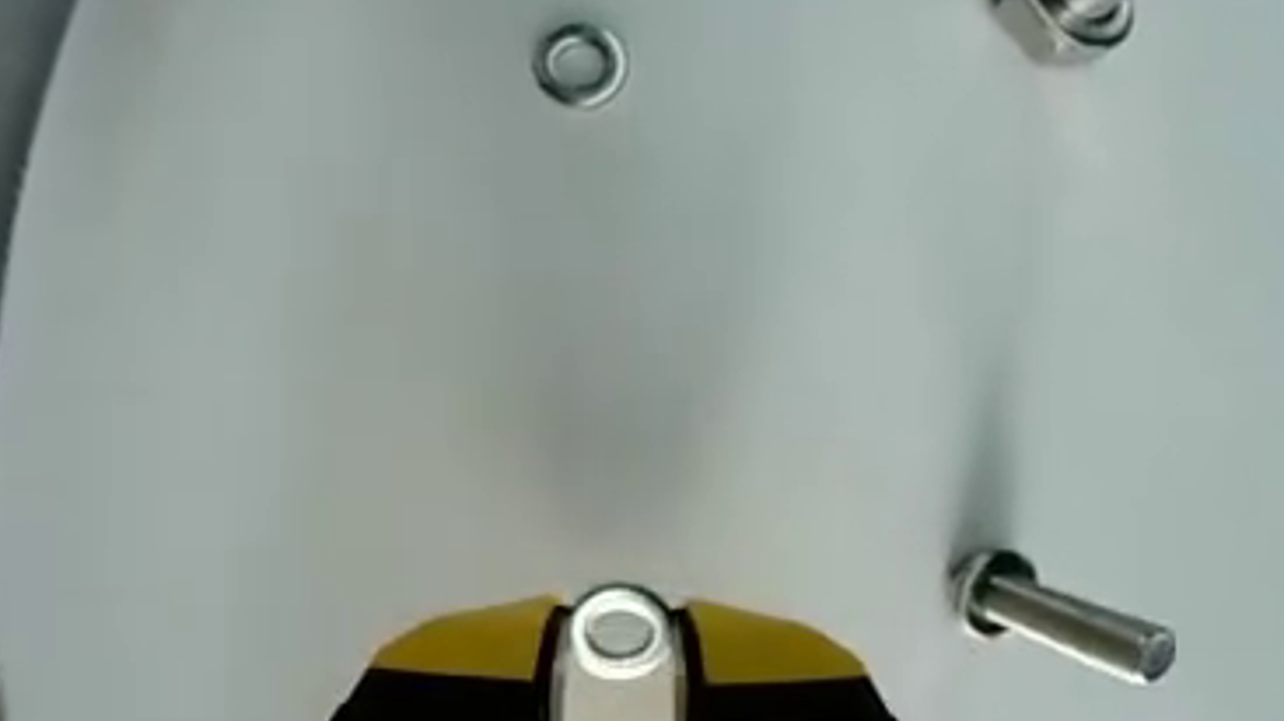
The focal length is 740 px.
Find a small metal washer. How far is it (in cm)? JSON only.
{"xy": [579, 43], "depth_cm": 15.3}
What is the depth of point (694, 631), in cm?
9.4
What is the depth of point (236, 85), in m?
0.154
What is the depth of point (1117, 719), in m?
0.126
